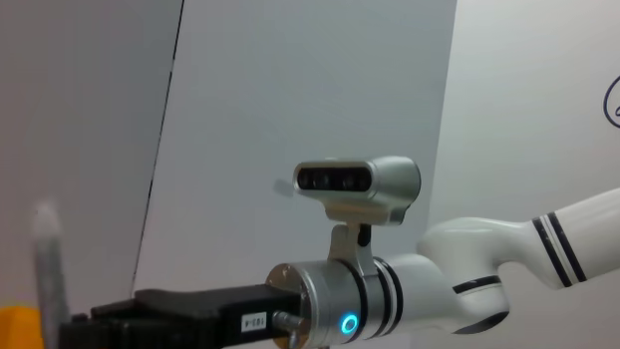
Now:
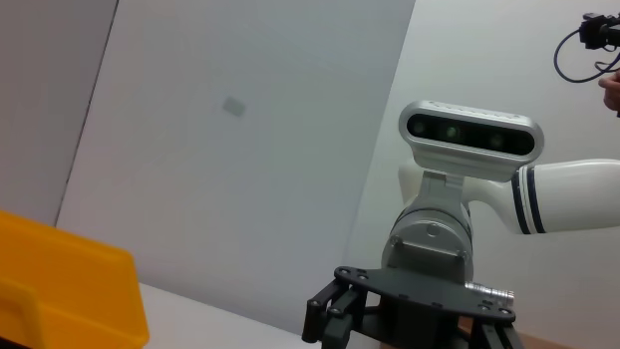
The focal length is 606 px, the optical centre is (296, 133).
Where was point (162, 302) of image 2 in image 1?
out of view
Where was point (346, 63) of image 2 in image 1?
[388, 128]
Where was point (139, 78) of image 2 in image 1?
[191, 164]
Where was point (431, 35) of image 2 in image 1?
[474, 87]
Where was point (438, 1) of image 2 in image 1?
[476, 54]
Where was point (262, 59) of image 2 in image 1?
[306, 133]
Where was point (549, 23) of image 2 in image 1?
[595, 62]
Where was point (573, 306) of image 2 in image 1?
out of view
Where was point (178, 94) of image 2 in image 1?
[230, 175]
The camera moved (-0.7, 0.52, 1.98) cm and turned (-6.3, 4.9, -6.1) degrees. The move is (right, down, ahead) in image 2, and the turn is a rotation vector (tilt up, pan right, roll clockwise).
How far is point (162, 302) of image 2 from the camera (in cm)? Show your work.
In image 1: out of view, so can't triangulate
Depth by eye ≈ 76.5 cm
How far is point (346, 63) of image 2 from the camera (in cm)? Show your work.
In image 1: (388, 128)
Lens distortion: small
Without the rotation = (388, 128) rotated by (6.3, -4.9, 6.1) degrees = (340, 69)
Parallax in x = 340 - 346 = -6 px, too small to triangulate
Depth by eye ≈ 83.8 cm
